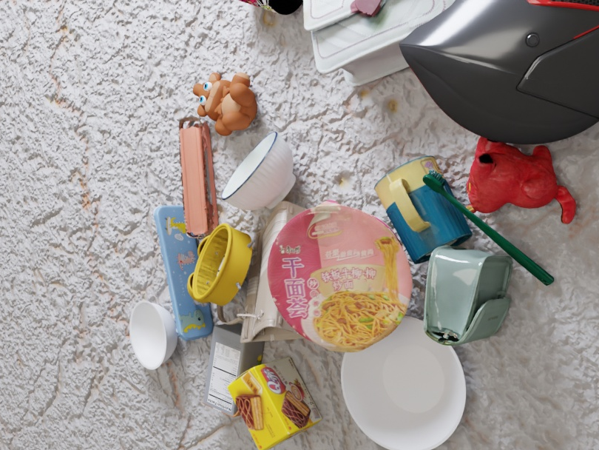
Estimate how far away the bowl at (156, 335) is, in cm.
108.8
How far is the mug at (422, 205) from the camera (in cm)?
79.9
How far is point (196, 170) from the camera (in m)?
1.008
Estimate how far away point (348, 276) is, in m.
0.792
